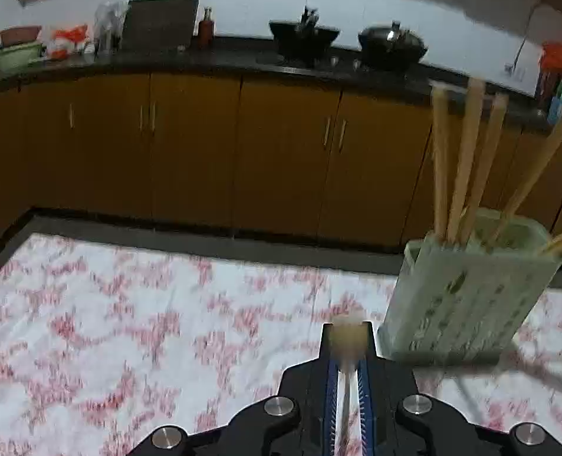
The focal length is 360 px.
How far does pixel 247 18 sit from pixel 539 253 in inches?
72.63

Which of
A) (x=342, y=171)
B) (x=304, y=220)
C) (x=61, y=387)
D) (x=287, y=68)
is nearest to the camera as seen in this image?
(x=61, y=387)

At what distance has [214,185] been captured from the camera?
4.986ft

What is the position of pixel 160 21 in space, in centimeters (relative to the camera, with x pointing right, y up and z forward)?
(-68.8, 108.3, 164.1)

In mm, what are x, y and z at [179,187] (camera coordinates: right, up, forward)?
(-443, 177, 1534)

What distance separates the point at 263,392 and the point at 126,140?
1.42 m

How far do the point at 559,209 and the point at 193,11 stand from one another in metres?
2.13

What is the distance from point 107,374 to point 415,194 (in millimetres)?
1431

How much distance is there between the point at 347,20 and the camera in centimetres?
163.0

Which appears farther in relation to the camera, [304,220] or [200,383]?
[304,220]

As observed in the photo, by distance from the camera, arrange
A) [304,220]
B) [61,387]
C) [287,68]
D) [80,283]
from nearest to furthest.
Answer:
1. [61,387]
2. [80,283]
3. [287,68]
4. [304,220]

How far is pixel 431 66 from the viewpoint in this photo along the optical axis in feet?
5.54

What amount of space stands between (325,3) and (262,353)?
5.917ft

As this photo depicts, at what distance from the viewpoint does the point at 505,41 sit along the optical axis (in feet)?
5.09

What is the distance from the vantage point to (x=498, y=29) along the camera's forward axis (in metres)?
1.53

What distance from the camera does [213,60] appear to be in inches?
53.23

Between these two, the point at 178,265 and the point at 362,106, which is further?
the point at 362,106

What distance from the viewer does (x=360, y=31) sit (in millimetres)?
1648

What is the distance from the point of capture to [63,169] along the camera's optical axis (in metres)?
1.52

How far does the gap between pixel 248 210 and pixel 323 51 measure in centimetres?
76.1

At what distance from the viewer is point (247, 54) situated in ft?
5.12

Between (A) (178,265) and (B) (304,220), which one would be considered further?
(B) (304,220)

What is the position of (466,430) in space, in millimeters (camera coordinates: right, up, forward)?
(37, -43, 60)
